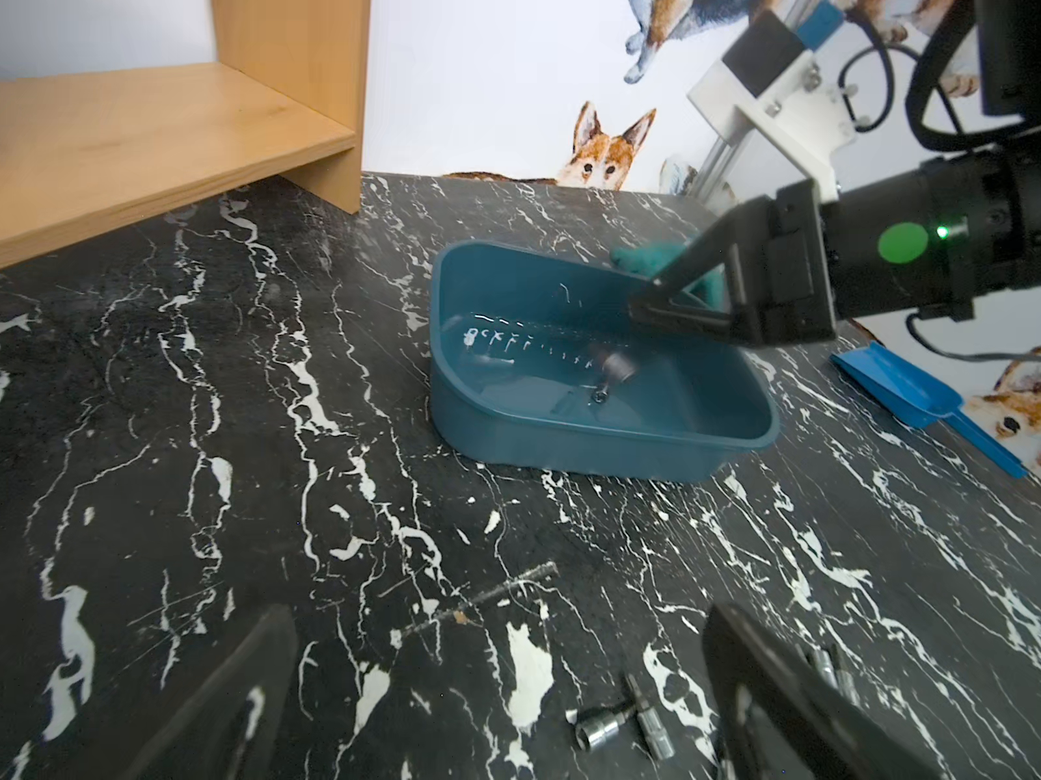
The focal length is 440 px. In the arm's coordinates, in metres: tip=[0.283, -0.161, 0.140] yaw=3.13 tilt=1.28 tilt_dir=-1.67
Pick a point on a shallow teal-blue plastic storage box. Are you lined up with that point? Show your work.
Shallow teal-blue plastic storage box: pixel (526, 315)
Where the gripper would land if lowered vertically: (412, 738)
Error right in the image ≈ 0.056 m
Error up in the image ≈ 0.273 m
Image right, in the arm's axes = (cos(yaw), sin(yaw)) = (cos(3.13), sin(3.13)) = (-1.000, 0.012)
Image up, in the arm's axes = (-sin(yaw), cos(yaw)) = (-0.012, -1.000)
Move = error right × image right + error up × image up = 0.056 × (-1.000, 0.012) + 0.273 × (-0.012, -1.000) = (-0.059, -0.272) m
New position = tip + move = (0.283, -0.161) + (-0.059, -0.272) = (0.224, -0.433) m
Length of the move = √((-0.059)² + (-0.272)²) = 0.278 m
Lined up (within 0.02 m)? 0.278 ≥ 0.02, so no
